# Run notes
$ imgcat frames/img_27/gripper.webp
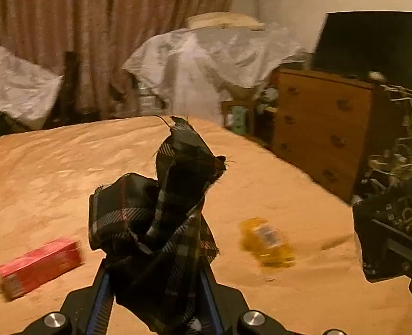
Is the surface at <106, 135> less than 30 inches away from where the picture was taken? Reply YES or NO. NO
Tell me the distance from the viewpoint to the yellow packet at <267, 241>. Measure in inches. Estimated at 16.6 inches.
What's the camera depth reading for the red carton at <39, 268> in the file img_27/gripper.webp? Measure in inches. The depth is 12.9 inches.
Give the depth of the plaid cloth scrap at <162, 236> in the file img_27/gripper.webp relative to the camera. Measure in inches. I'd estimate 3.8 inches.
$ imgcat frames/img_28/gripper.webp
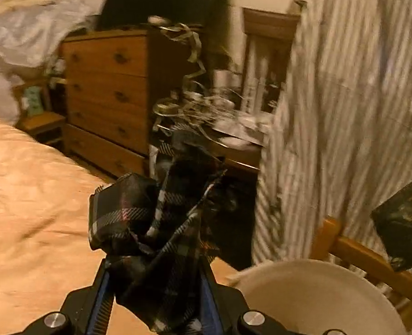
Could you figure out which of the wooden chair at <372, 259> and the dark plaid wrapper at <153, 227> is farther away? The wooden chair sits farther back.
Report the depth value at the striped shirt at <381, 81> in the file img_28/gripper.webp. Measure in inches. Depth: 23.5 inches.
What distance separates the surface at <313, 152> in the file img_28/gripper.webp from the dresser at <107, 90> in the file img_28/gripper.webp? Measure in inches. Around 42.8 inches, point to point.
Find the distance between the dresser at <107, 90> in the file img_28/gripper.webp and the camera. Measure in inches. Around 53.8 inches.
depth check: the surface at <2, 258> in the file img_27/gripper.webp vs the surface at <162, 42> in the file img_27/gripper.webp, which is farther The surface at <162, 42> in the file img_27/gripper.webp is further.
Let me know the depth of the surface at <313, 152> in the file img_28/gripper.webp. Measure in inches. The camera is 28.1 inches from the surface at <313, 152> in the file img_28/gripper.webp.
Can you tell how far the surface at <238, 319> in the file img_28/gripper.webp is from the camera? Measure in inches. The camera is 2.9 inches from the surface at <238, 319> in the file img_28/gripper.webp.
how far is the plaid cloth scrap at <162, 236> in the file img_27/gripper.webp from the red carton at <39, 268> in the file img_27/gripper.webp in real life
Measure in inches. Estimated: 13.3 inches.
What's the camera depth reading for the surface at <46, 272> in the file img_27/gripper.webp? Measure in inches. 13.2 inches or so.
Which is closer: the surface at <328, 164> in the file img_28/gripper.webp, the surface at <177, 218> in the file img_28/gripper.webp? That's the surface at <177, 218> in the file img_28/gripper.webp.
